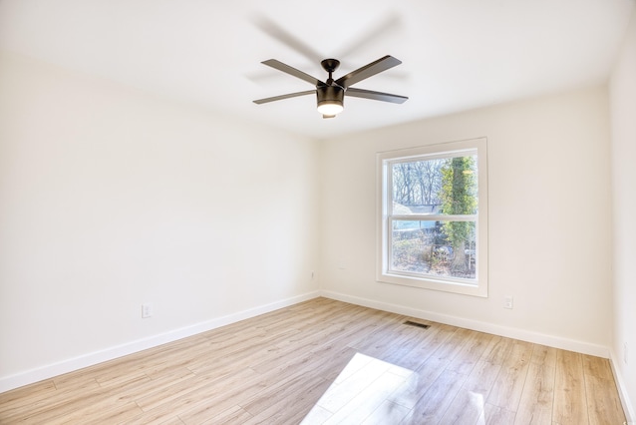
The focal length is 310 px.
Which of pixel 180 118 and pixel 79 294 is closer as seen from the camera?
pixel 79 294

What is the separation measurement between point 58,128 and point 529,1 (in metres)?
3.32

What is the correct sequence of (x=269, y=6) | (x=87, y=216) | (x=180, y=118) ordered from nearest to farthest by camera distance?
(x=269, y=6)
(x=87, y=216)
(x=180, y=118)

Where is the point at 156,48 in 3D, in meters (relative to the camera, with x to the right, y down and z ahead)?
(-1.15, -1.16, 2.18)

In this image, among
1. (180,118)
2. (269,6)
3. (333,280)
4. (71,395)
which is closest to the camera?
(269,6)

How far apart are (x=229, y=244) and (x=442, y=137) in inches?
110

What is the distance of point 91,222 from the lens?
2.57 metres

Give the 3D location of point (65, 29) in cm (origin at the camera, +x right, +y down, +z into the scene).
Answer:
(-162, -117, 197)

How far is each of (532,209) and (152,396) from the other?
363 centimetres

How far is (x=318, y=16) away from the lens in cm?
180

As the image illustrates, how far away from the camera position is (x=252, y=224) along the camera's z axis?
3840 millimetres

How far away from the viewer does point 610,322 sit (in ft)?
8.69

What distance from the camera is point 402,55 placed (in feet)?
7.34

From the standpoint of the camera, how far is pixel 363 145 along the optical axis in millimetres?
4315

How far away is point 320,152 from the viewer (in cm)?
481

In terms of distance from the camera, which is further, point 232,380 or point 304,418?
point 232,380

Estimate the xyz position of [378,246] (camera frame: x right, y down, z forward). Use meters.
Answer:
(0.82, 0.46, 4.15)

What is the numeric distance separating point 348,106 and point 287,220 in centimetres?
178

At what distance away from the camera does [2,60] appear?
219cm

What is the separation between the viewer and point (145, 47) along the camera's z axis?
2.17 metres

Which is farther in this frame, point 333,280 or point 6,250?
point 333,280

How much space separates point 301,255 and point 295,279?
1.16ft

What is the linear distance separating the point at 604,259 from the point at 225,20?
3.53 m
